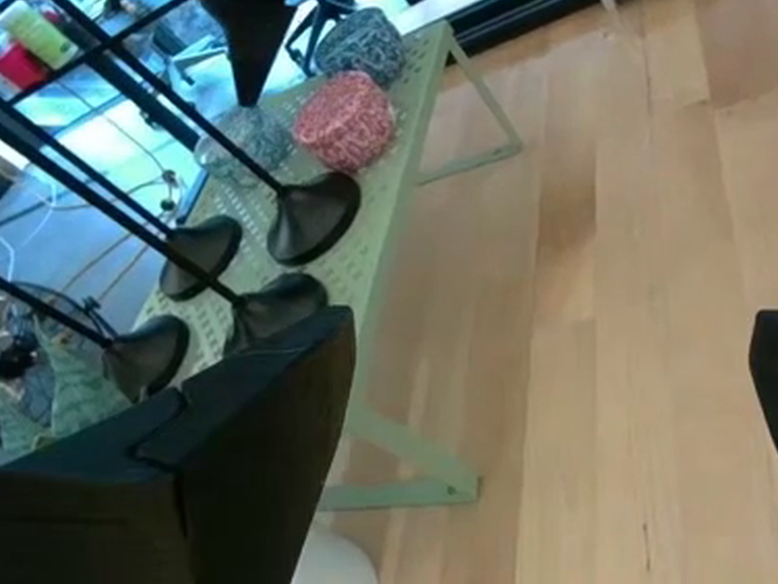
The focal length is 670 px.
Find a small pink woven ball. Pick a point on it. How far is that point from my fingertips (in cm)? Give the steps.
Where the fingertips would meet: at (550, 337), depth: about 11.0 cm
Small pink woven ball: at (346, 117), depth: about 40.6 cm
Forward = object depth - fingertip depth = 40.6 - 11.0 = 29.6 cm
Right of the fingertips: about -9.6 cm
Down from the fingertips: about -8.2 cm
Total distance = sqrt(forward^2 + right^2 + down^2) = sqrt(29.6^2 + (-9.6)^2 + (-8.2)^2) = 32.2 cm
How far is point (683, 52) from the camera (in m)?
0.56
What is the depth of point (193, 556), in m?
0.06
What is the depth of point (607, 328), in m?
0.43
